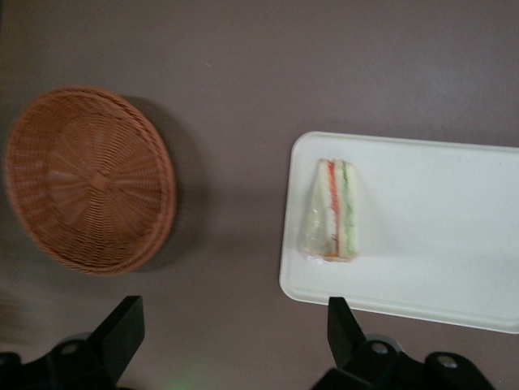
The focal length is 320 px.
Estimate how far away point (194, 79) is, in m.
0.471
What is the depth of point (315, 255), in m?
0.486
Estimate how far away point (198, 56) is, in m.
0.463
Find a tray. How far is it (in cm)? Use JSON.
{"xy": [436, 206], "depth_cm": 44.7}
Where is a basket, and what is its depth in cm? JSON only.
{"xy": [91, 176], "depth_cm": 51.9}
